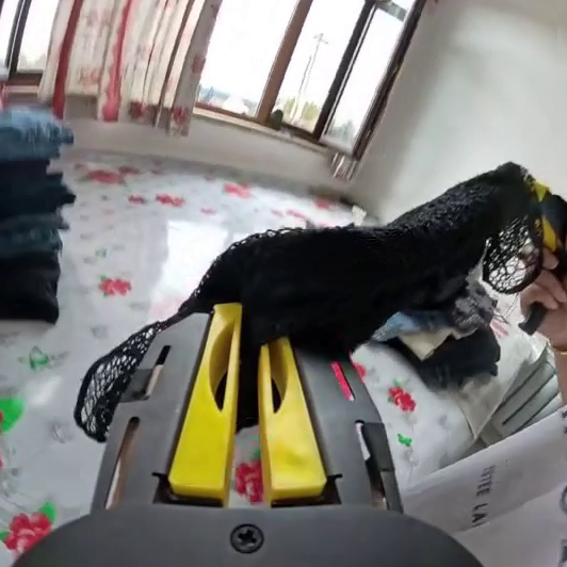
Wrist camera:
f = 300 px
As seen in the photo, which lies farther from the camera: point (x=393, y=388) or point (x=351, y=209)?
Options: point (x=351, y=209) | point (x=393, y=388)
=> point (x=351, y=209)
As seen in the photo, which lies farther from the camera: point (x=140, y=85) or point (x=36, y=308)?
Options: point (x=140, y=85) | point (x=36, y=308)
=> point (x=140, y=85)
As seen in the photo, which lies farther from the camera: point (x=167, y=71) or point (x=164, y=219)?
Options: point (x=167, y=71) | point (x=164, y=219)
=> point (x=167, y=71)
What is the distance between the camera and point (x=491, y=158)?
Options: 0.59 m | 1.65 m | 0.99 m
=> 1.65 m
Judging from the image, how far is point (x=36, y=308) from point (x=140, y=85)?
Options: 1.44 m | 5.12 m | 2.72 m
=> 1.44 m
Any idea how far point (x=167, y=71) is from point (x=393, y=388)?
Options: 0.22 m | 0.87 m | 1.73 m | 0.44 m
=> 1.73 m
